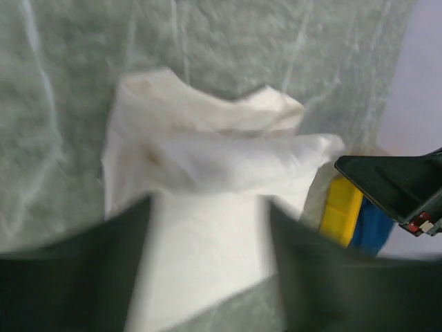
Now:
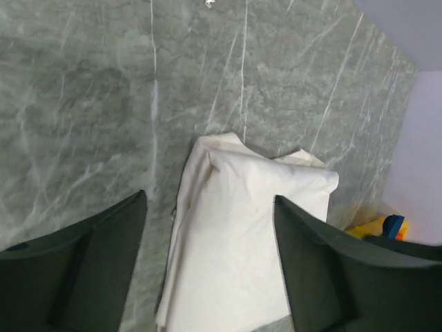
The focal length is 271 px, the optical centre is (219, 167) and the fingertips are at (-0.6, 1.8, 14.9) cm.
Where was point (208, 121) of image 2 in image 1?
[127, 52]
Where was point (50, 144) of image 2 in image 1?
out of view
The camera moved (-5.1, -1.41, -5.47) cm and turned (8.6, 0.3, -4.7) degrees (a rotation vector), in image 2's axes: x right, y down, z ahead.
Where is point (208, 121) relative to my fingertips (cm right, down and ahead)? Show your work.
In image 1: (127, 52)
Lens distortion: small
Without the rotation = (127, 52) rotated by (-8.6, -0.3, 4.7) degrees = (138, 91)
Shift in x = 138 - 208 = -70 px
Pixels from centre = 138 - 219 = -81 px
Depth = (focal length * move right - pixels from centre * move ahead) / shift = (271 * (-5.1) - (-81) * (-5.47)) / (-70) = (-1382.1 - 443.07) / (-70) = -1825.17 / (-70) = 26.1 cm
Right of the camera = (x - centre x) * depth / focal length = (208 - 219) * 26.1 / 271 = -1.1 cm
Down from the camera = (y - centre y) * depth / focal length = (121 - 167) * 26.1 / 271 = -4.4 cm
From the fingertips = (right, down, depth) - fingertips = (-1.1, -4.4, 26.1) - (-0.6, 1.8, 14.9) = (-0.5, -6.2, 11.2) cm
Between the fingers? no
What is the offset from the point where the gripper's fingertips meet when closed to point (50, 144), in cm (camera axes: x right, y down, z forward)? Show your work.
In image 1: out of view, so can't triangulate
Depth by eye ≈ 17.9 cm
Right of the camera ≈ -11.3 cm
Down from the camera ≈ -1.6 cm
From the fingertips = (right, down, depth) - fingertips = (-11.3, -1.6, 17.9) - (-0.6, 1.8, 14.9) = (-10.7, -3.4, 3.0) cm
Between the fingers? no
